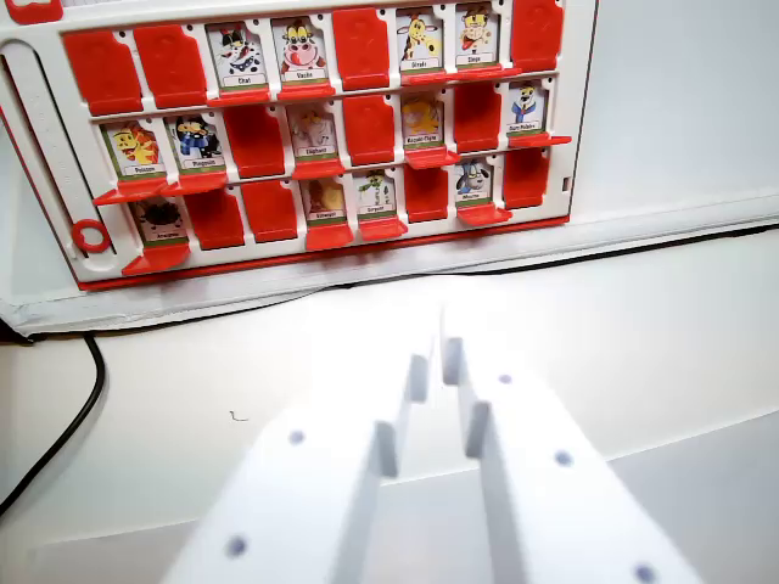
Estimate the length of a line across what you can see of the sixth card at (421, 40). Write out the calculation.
Actual size ≈ 2.4 cm
Edges: (398, 42), (442, 40)
Size in pixels = sqrt((442 - 398)^2 + (42 - 40)^2) = 44 px
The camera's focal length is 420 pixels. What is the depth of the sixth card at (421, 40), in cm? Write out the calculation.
Distance from the camera = focal length * actual size / size in pixels = 420 * 2.4 / 44 = 22.9 cm
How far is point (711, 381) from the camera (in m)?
0.283
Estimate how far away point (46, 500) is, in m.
0.231
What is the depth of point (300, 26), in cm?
21.6
